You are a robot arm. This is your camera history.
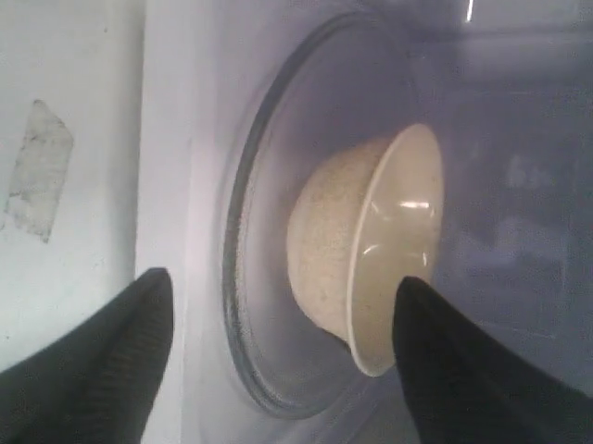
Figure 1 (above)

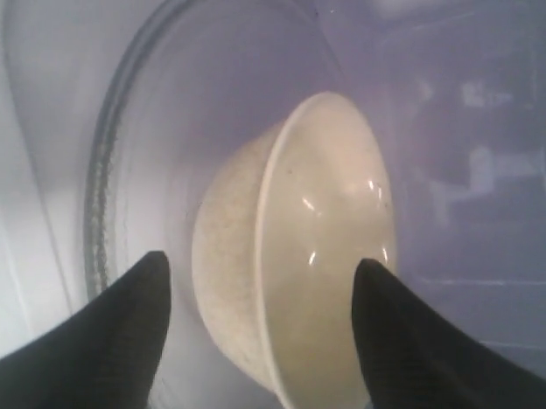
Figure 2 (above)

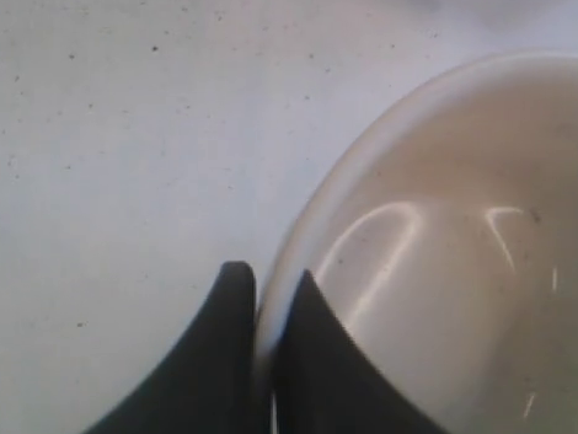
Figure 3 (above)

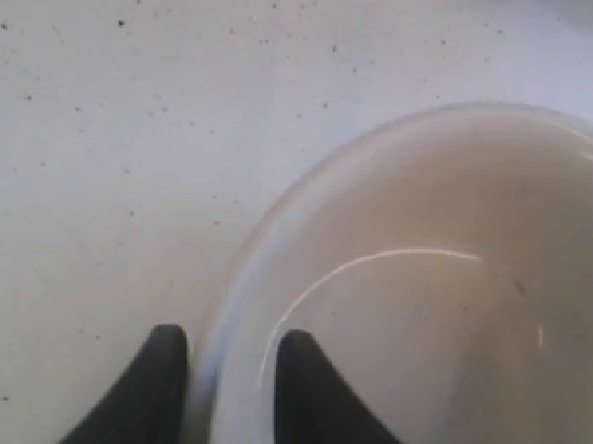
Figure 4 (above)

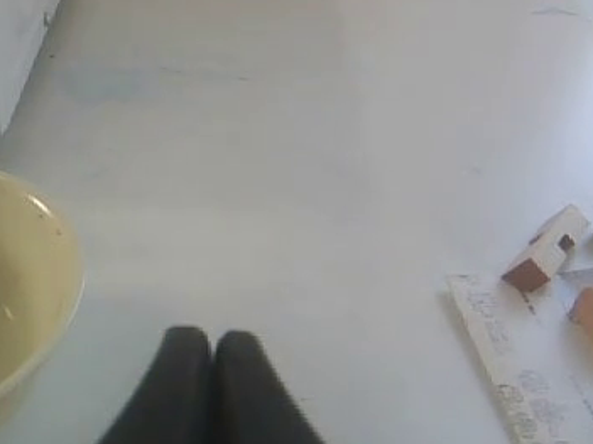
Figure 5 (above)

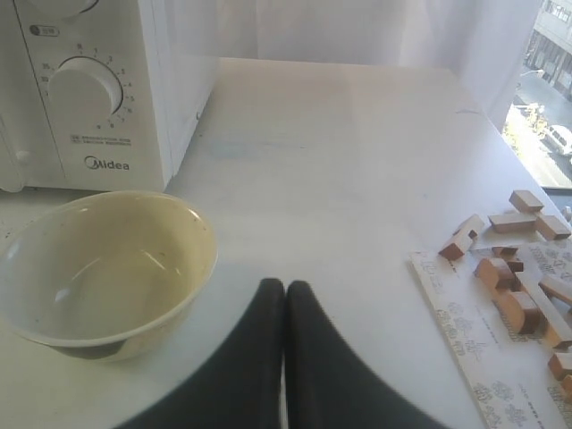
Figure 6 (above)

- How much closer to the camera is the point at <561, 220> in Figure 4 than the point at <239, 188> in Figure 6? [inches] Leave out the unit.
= 11.6
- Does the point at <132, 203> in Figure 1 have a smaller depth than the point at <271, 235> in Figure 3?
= yes
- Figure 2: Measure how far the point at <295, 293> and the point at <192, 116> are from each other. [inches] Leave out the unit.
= 3.4
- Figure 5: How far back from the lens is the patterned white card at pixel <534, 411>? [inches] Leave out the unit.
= 13.3
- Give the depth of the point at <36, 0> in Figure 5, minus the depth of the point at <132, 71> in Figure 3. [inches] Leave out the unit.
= 10.0
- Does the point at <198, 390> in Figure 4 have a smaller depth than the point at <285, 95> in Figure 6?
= yes
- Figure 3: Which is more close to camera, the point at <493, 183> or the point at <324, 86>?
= point at <493, 183>
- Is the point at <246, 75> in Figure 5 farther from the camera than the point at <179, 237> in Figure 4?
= yes
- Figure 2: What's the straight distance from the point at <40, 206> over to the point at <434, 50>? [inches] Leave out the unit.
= 11.2
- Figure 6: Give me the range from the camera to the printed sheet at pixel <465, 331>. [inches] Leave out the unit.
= 12.5
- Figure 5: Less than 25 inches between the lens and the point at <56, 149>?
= yes
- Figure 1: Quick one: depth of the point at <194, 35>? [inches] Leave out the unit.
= 6.7
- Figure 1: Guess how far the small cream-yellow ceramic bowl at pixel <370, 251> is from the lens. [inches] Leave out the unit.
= 10.2
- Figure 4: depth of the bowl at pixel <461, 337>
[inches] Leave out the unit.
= 6.6
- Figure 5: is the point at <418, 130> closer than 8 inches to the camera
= no
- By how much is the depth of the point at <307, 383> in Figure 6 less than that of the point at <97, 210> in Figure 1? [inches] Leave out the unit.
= 4.4
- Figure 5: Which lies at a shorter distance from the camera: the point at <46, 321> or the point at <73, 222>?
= point at <46, 321>
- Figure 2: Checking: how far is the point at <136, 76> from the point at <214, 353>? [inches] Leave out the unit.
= 4.5
